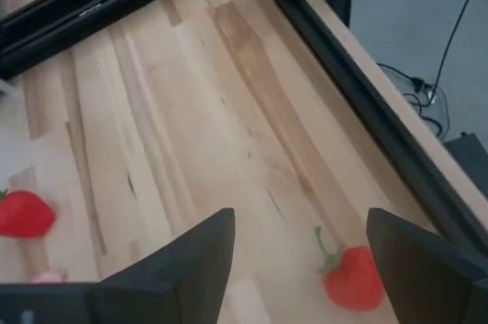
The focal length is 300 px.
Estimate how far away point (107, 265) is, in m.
0.25
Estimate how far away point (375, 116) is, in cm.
23.5
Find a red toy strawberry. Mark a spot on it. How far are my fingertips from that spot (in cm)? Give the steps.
Where the fingertips would meet: pixel (305, 216), depth ≈ 10.9 cm
Red toy strawberry: pixel (19, 218), depth ≈ 24.9 cm
Ahead = object depth − fingertip depth = 24.9 − 10.9 = 14.0 cm
Right of the fingertips ≈ -22.8 cm
Down from the fingertips ≈ 2.6 cm
Total distance = √(ahead² + right² + down²) = √(14.0² + (-22.8)² + 2.6²) = 26.9 cm
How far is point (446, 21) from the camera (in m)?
1.25
